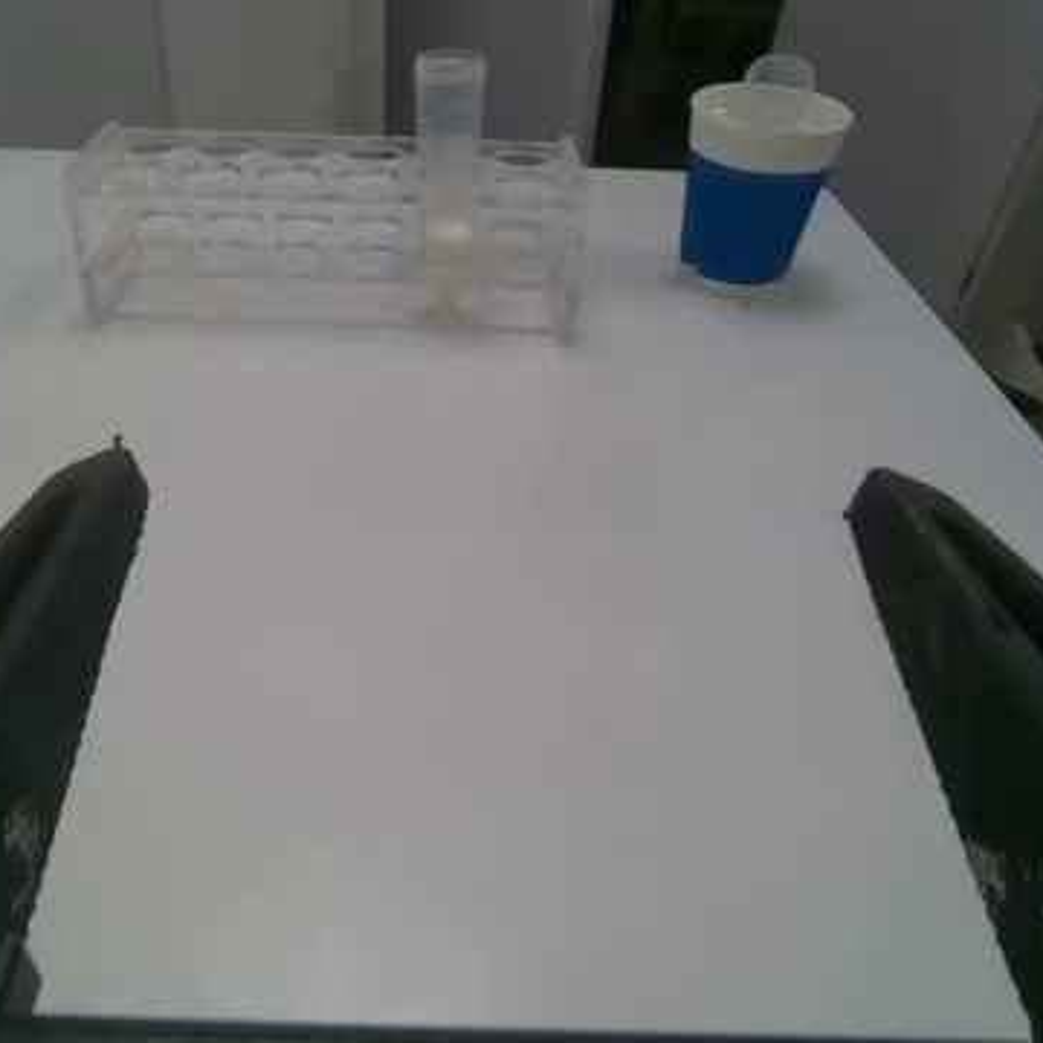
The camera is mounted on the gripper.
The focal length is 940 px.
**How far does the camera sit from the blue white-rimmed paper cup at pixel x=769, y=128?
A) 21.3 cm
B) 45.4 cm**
B) 45.4 cm

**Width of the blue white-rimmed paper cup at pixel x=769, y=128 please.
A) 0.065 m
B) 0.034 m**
A) 0.065 m

